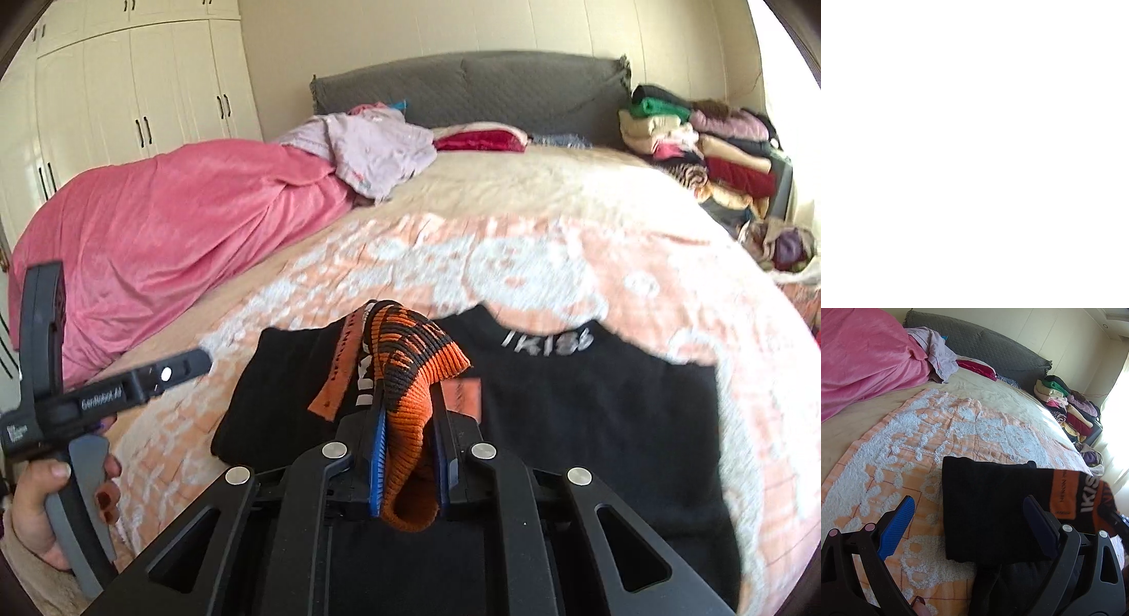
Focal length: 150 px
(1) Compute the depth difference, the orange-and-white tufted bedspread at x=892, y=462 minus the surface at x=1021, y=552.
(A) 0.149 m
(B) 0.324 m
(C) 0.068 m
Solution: (C)
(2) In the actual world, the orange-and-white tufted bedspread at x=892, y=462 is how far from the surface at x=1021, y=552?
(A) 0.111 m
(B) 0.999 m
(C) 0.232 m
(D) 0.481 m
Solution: (C)
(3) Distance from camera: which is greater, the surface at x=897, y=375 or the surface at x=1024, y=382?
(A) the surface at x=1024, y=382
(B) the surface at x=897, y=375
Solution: (A)
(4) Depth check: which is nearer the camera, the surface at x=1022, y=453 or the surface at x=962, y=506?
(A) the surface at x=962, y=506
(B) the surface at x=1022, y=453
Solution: (A)
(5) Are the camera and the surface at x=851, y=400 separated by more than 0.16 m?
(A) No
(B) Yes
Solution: (B)
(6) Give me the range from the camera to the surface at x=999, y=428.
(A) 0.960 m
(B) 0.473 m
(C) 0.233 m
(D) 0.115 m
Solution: (B)
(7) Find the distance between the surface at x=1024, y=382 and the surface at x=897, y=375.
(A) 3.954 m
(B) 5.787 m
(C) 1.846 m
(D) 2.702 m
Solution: (C)
